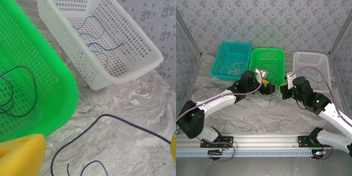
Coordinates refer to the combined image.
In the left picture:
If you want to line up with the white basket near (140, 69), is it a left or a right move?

right

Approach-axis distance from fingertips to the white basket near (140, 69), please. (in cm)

24.8

